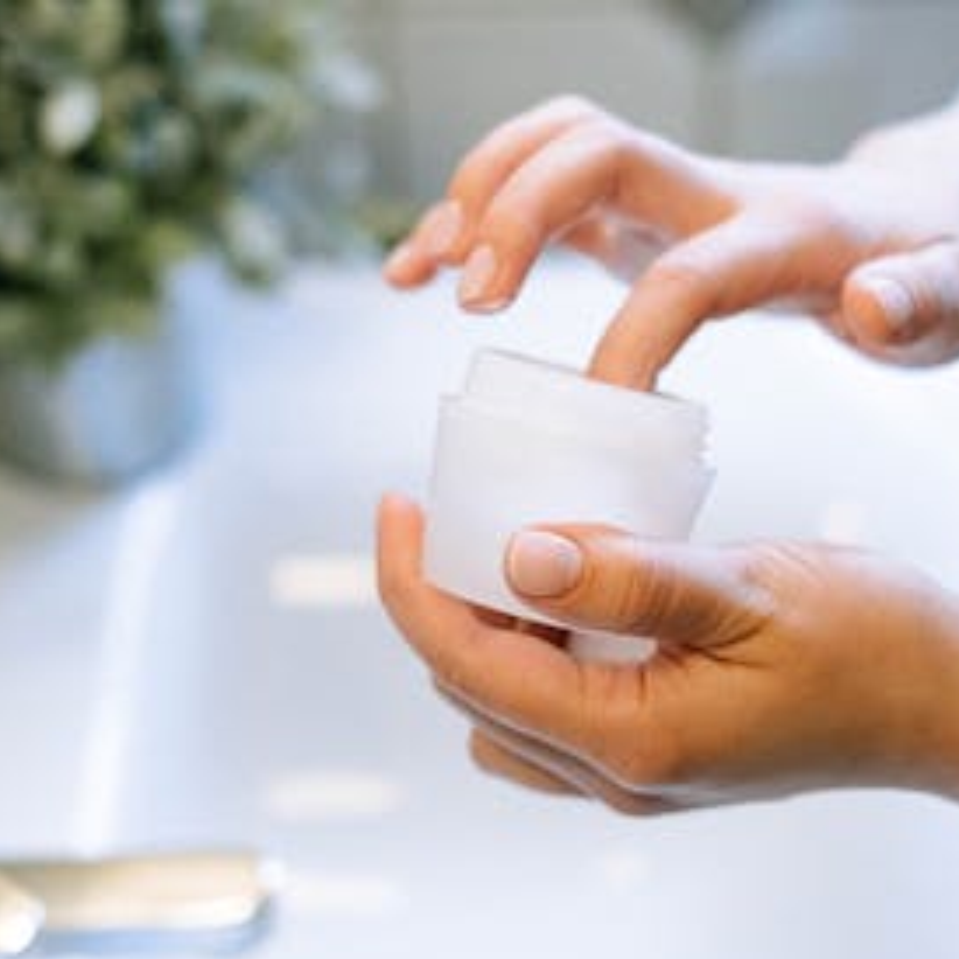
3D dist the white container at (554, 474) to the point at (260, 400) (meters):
0.436
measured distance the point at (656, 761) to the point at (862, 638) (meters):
0.057
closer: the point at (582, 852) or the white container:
white container
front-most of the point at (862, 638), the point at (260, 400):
point at (862, 638)
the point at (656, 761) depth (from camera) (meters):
0.717
